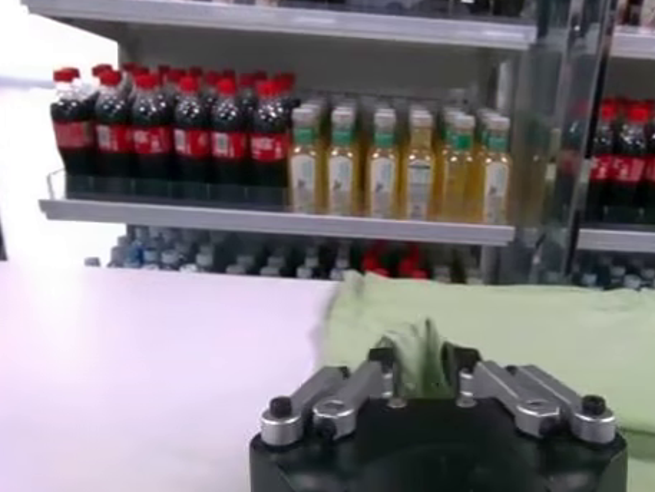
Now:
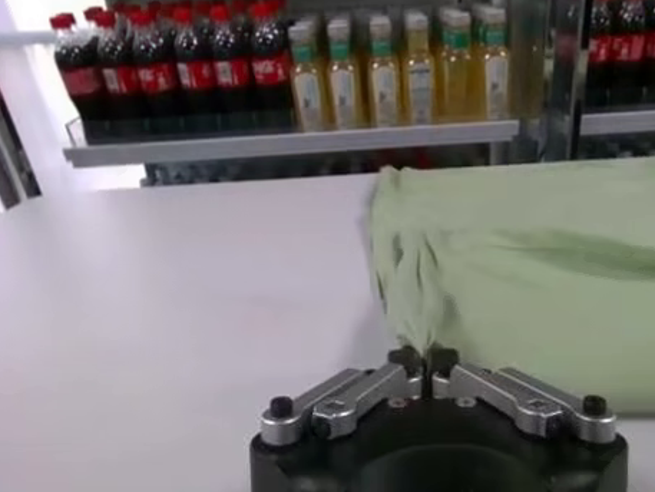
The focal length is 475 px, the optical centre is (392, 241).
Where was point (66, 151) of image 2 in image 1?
[42, 201]
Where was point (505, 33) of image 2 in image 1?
[507, 140]
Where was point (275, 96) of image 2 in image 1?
[270, 174]
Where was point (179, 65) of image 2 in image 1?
[177, 131]
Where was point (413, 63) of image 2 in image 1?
[413, 158]
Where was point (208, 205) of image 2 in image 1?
[164, 300]
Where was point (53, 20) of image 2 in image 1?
[57, 73]
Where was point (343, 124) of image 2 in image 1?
[336, 208]
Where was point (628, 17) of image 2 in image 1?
[629, 140]
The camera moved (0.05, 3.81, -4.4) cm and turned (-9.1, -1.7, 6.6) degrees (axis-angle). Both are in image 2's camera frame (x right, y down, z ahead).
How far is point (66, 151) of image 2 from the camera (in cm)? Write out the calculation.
In image 1: (42, 201)
Lens distortion: small
Without the rotation = (42, 201) rotated by (9.1, 1.7, -6.6) degrees = (50, 165)
Disparity in x = 50 - 66 = -16 px
Pixels from centre = 50 - 392 = -342 px
Depth = (focal length * move right - pixels from centre * move ahead) / disparity = (475 * 0.05 - (-342) * (-4.4)) / (-16) = (23.75 - 1504.8) / (-16) = -1481.05 / (-16) = 92.6 cm
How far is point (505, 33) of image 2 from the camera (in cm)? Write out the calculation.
In image 1: (507, 140)
Lens distortion: small
Without the rotation = (507, 140) rotated by (9.1, 1.7, -6.6) degrees = (511, 42)
Disparity in y = 42 - 33 = 9 px, too small to triangulate
Depth ~ 87.8 cm
